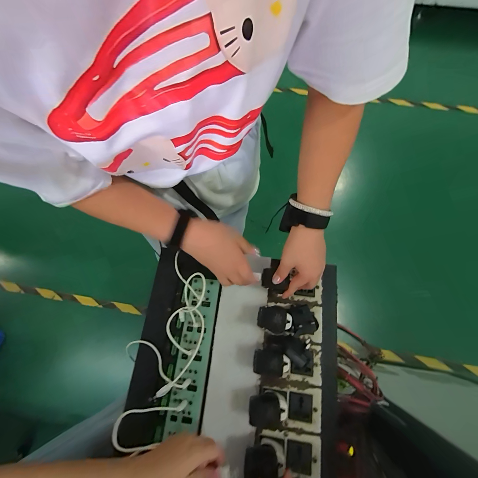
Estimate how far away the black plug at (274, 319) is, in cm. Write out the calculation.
Opposite edges: (257, 319), (292, 319)
Physical size ≈ 6.3 cm
Size in the image = 292 − 257 = 35 px
Focal length ≈ 220 px
Distance from the camera = focal length × physical size ÷ size in the image = 220 × 6.3 ÷ 35 = 39.6 cm
